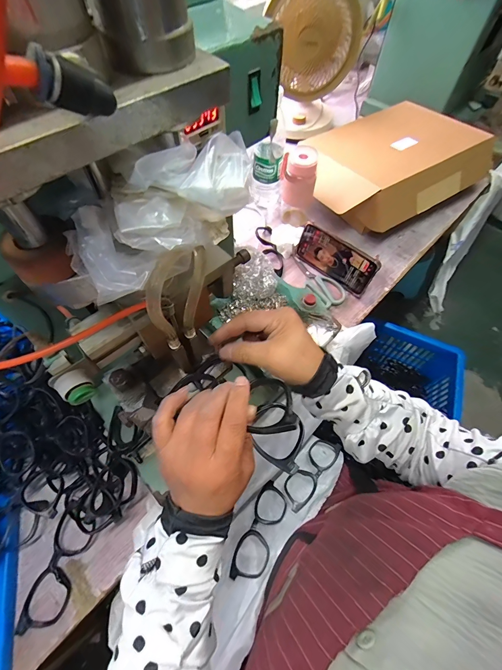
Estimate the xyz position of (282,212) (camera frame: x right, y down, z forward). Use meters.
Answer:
(0.073, -0.287, 0.709)

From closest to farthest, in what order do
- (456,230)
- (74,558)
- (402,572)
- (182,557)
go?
(402,572), (182,557), (74,558), (456,230)

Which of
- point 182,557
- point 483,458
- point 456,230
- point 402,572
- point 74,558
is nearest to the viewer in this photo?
point 402,572

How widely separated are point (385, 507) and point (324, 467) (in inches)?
10.61

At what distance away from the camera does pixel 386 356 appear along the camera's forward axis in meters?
1.08

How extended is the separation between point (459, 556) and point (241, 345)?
8.86 inches

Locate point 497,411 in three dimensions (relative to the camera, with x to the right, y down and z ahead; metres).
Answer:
(0.994, 0.307, 1.222)

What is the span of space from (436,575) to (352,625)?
0.216ft

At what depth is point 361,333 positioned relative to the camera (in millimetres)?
564

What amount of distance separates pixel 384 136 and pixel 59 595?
1162mm

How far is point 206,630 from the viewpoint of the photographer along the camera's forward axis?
0.24 meters

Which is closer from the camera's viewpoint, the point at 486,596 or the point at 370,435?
the point at 486,596

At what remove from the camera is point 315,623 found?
21.5 cm

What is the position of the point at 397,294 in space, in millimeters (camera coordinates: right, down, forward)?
(721, -202, 1499)

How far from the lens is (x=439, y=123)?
751 millimetres

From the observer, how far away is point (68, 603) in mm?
363

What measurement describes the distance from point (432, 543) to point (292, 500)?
11.94 inches

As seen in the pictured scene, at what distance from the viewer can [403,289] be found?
1.50m

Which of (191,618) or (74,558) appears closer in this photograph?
(191,618)

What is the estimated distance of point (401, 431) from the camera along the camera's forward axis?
0.33 meters

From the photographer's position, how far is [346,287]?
1.984 ft

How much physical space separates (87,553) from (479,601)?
418 millimetres

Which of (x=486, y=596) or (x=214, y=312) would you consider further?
(x=214, y=312)
